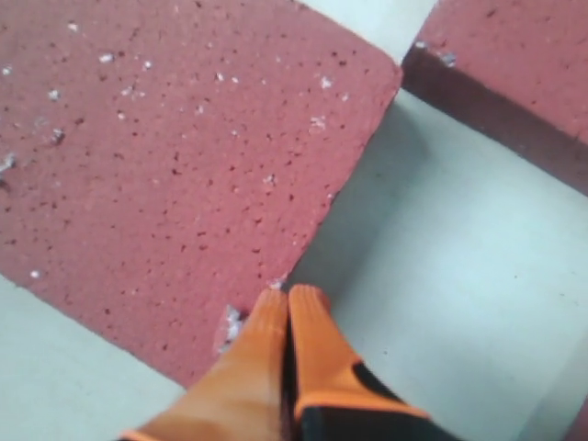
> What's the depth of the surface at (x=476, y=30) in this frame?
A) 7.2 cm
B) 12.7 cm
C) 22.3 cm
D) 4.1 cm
B
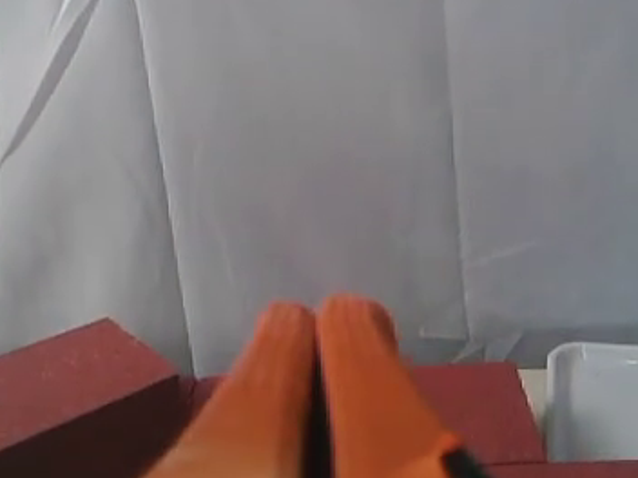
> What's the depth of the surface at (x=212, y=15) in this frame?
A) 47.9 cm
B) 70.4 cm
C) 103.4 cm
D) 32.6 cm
B
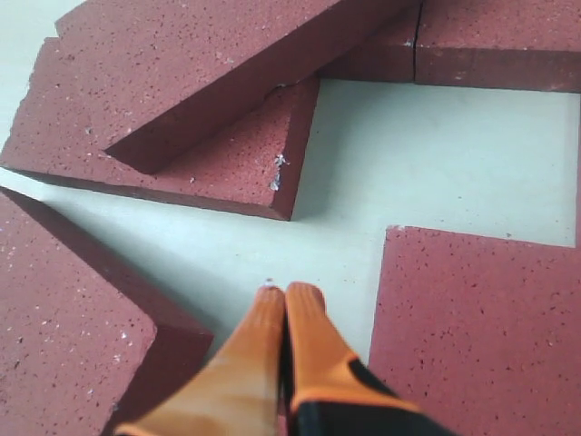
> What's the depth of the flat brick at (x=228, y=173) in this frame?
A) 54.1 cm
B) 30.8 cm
B
